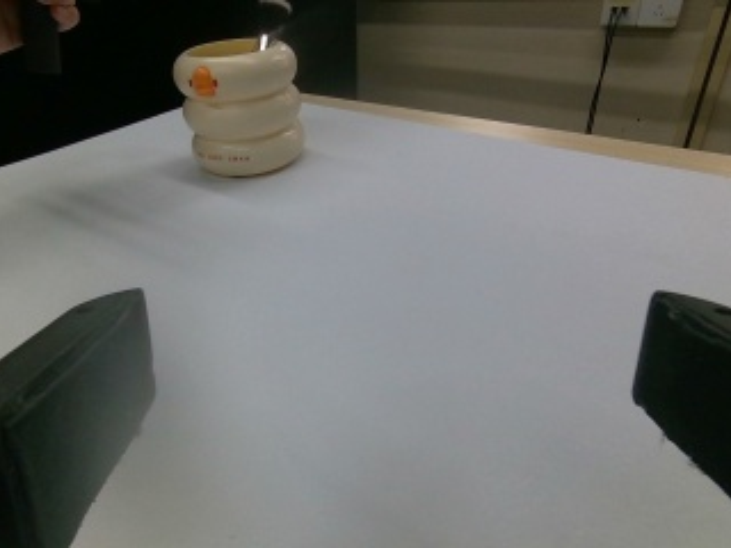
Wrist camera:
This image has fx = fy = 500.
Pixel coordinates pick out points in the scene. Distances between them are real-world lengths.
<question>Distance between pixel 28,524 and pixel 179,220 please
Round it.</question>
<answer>about 0.34 m</answer>
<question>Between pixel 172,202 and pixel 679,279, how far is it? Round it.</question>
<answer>about 0.35 m</answer>
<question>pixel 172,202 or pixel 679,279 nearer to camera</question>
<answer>pixel 679,279</answer>
